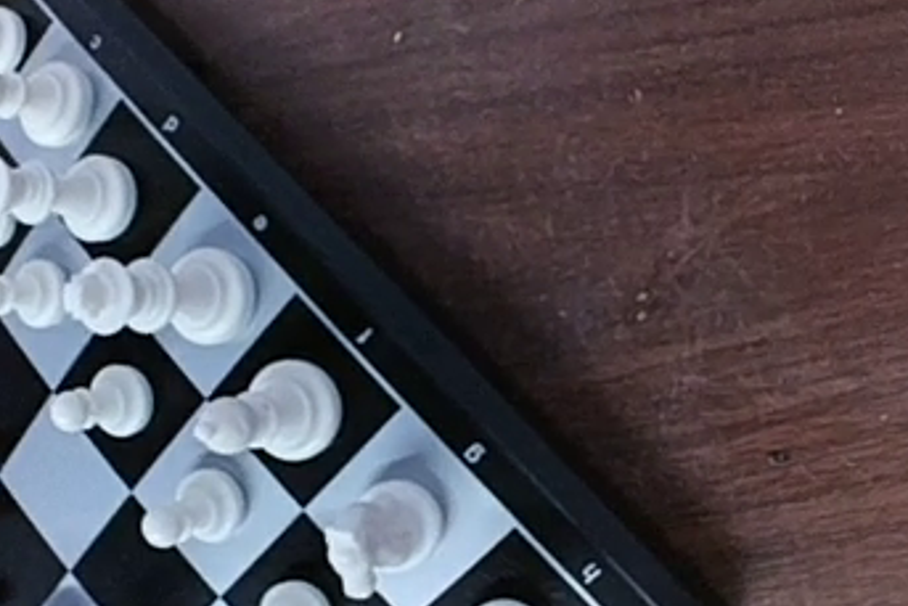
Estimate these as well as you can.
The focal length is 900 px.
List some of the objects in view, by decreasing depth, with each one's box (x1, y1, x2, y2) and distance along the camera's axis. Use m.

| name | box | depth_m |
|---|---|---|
| white chess piece | [48, 365, 154, 437] | 0.185 |
| white chess piece | [140, 466, 249, 548] | 0.179 |
| white chess piece | [66, 246, 257, 344] | 0.171 |
| white chess piece | [193, 360, 341, 463] | 0.169 |
| white chess piece | [323, 479, 445, 601] | 0.161 |

